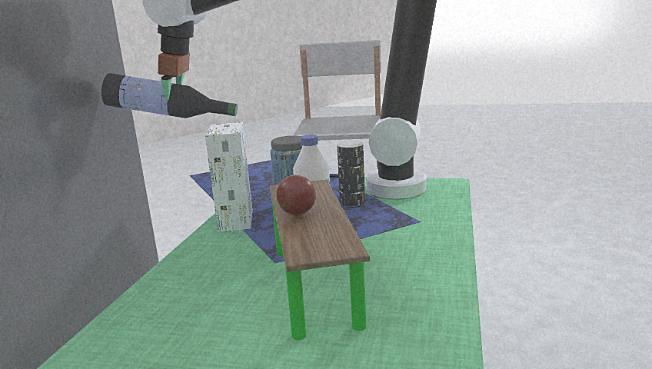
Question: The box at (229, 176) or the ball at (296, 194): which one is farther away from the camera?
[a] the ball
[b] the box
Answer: b

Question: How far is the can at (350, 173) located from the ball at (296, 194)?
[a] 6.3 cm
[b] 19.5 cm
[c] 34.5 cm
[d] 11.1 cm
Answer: c

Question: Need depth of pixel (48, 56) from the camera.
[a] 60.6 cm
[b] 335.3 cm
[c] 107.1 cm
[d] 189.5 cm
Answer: c

